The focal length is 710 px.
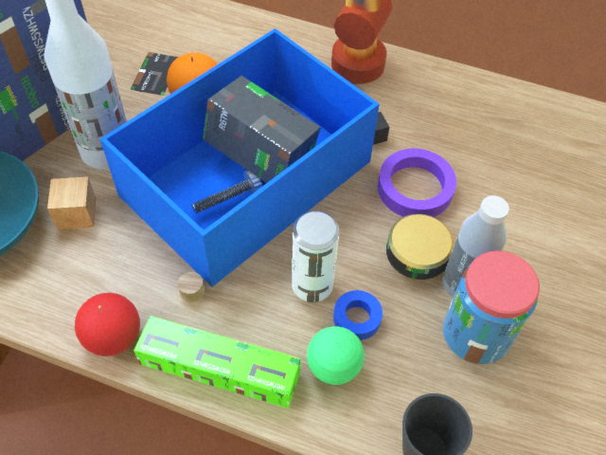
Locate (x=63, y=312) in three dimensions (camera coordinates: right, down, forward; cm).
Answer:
(-29.8, 10.6, 89.1)

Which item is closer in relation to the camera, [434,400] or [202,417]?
[434,400]

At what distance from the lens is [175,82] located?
1032 mm

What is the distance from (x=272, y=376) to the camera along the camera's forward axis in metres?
0.806

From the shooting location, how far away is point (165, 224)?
90.2 centimetres

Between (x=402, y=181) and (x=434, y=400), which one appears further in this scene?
(x=402, y=181)

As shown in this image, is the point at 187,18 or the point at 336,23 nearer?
the point at 336,23

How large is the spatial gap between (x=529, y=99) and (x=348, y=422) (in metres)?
0.595

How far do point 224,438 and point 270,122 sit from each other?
0.796 metres

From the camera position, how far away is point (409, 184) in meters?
1.014

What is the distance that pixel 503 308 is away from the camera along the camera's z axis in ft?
2.482

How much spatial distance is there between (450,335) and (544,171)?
32.6 cm

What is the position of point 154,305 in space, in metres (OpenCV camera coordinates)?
(-0.186, 0.098, 0.899)

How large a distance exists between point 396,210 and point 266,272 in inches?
7.88

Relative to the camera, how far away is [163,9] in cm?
121.1

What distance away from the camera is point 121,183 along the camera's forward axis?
0.940m

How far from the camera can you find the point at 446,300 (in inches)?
35.92

